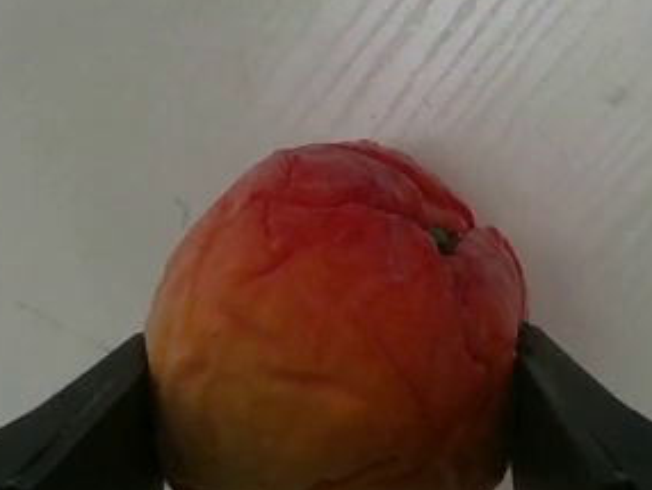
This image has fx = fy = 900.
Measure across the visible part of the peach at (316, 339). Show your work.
True span ≈ 5.3 cm
Edge pixels: (146, 323), (514, 358)
Span in the image = √((514 - 146)² + (358 - 323)²) = 370 px
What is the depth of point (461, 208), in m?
0.148
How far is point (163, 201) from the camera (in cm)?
18.9
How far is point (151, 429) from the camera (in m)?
0.126
